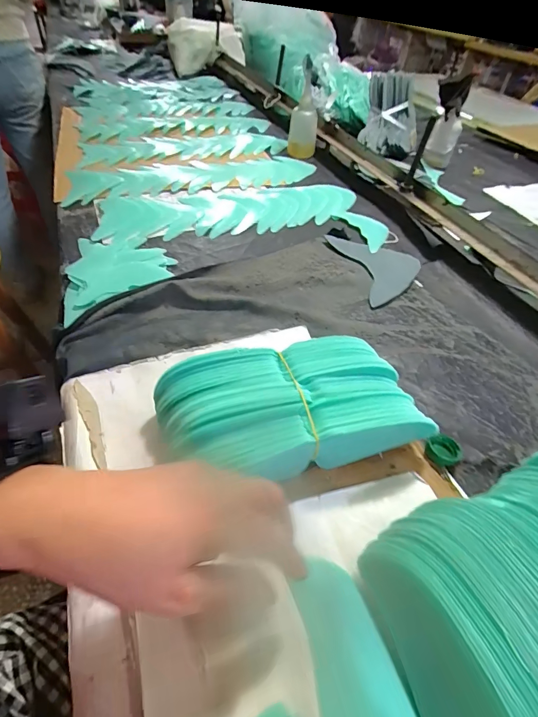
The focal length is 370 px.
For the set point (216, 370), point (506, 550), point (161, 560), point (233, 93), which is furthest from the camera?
point (233, 93)

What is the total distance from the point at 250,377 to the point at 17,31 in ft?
5.265

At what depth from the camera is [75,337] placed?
0.444 meters

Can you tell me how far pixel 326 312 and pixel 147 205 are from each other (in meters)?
0.381

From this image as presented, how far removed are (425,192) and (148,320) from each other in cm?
51.1

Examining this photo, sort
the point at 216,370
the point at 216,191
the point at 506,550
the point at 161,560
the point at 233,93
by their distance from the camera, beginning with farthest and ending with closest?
the point at 233,93 > the point at 216,191 > the point at 216,370 > the point at 506,550 > the point at 161,560

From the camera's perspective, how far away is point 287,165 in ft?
2.799

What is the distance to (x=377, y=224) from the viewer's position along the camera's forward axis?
0.671 m

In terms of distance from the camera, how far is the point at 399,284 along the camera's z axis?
1.794 ft

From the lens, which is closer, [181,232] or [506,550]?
[506,550]

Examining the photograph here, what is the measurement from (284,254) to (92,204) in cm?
36.3

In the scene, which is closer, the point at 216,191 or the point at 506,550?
the point at 506,550

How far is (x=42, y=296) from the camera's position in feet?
4.784

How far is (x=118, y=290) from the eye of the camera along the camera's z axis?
1.580ft

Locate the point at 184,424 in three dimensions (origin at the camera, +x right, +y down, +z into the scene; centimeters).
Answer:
(-7.1, 5.5, 31.6)

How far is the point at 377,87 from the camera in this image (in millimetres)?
884

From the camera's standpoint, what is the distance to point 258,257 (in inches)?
22.56

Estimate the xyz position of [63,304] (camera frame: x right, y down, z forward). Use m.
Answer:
(-0.265, -0.070, 0.484)

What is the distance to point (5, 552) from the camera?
0.180m

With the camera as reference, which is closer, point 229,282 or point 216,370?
point 216,370

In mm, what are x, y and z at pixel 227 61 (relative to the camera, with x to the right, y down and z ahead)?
(-148, -1050, 1327)

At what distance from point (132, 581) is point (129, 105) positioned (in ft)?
3.920

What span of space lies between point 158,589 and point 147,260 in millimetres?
460
